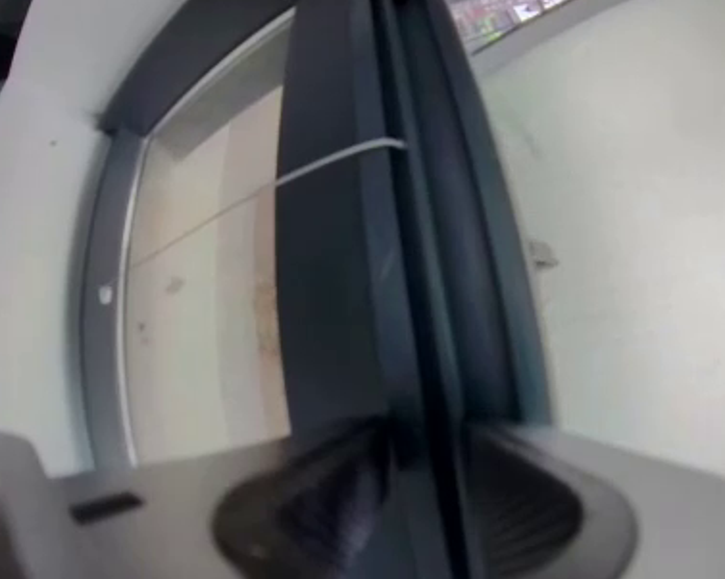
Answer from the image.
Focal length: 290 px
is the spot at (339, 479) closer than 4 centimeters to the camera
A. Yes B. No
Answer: B
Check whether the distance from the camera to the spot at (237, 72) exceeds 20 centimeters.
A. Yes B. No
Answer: A
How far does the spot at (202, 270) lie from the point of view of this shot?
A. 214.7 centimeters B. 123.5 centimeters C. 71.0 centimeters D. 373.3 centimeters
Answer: C
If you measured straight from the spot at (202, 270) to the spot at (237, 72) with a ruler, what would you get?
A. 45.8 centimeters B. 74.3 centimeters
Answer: A
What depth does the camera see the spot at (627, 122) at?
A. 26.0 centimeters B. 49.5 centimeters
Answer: A
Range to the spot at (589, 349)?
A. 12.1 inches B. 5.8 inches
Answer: A
